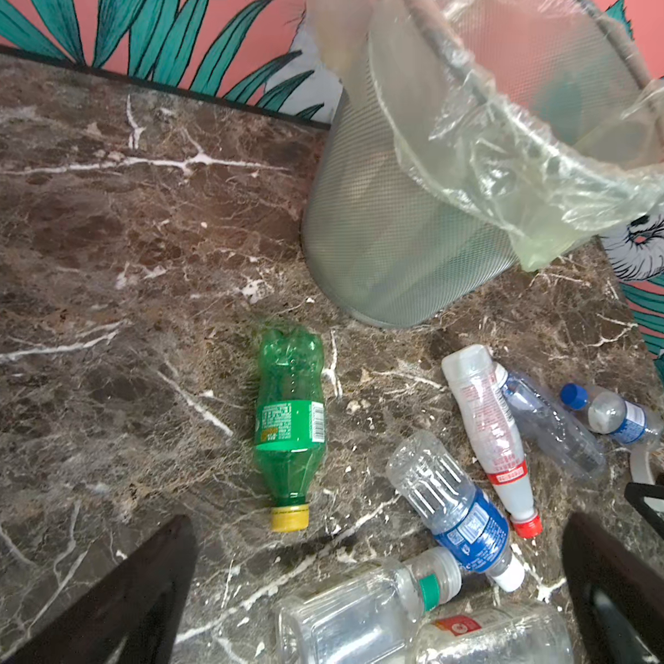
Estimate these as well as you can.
How far should you strafe to line up with the green bottle at (x=289, y=414)? (Unit: centimetres) No need to be exact.
Answer:
7 to the left
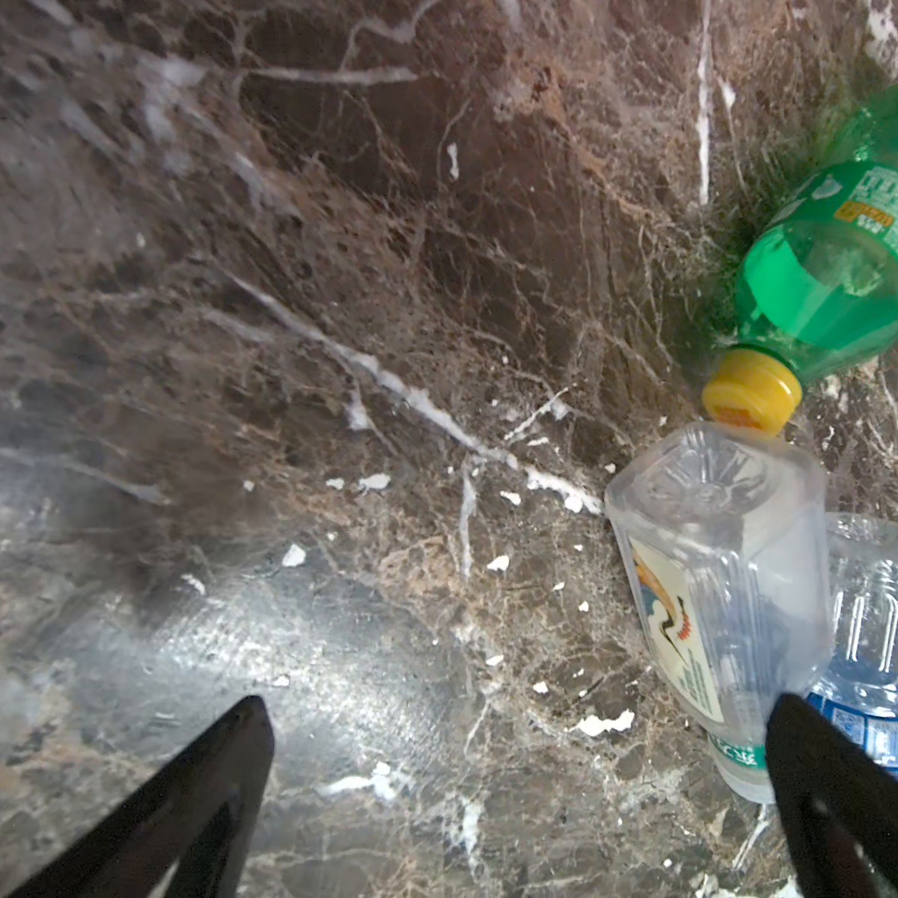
How far should you strafe to line up with the green bottle at (x=843, y=264)? (Unit: centimetres) No need to be exact.
Answer:
12 to the right
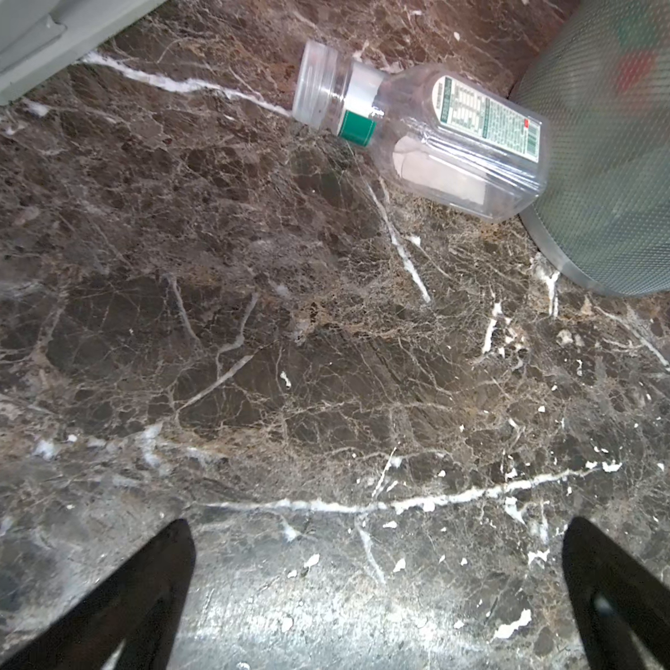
How far should you strafe to line up with the white-and-black stapler at (x=24, y=41)? (Unit: centimetres) No need to be exact.
Answer:
17 to the left
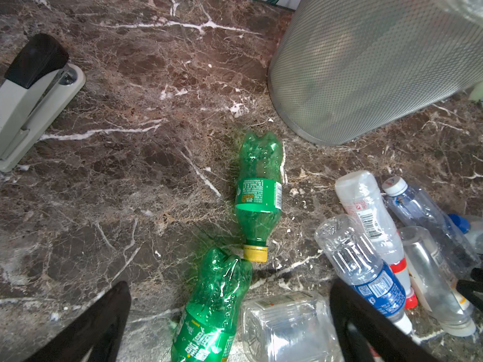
How far should you strafe to line up with the white-and-black stapler? (Unit: centimetres) No need to be exact.
Answer:
22 to the left
